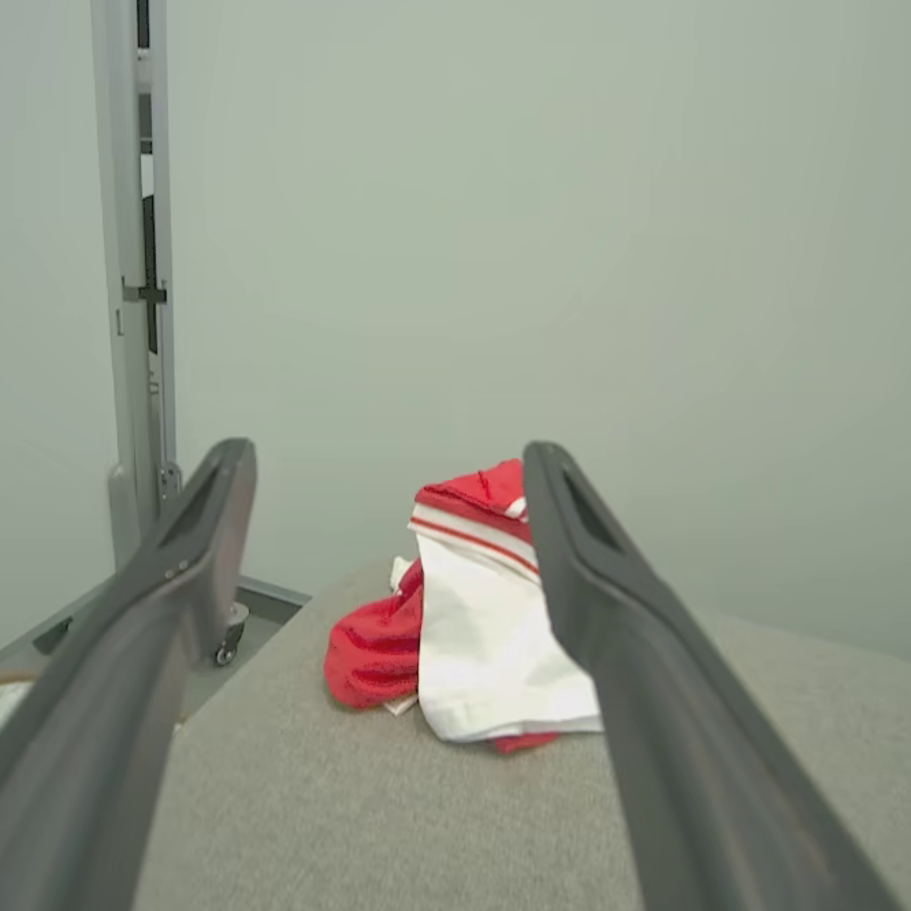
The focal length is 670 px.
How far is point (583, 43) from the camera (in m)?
0.65
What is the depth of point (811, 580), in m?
0.70
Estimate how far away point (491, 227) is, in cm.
73.1
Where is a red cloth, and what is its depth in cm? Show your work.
Location: (374, 636)
Endpoints: (331, 630), (419, 636)
Apparent size = √((419 − 331)² + (636 − 630)²) = 88 px
Physical size ≈ 5.2 cm
Depth = focal length × physical size / apparent size = 670 × 5.2 / 88 = 39.6 cm
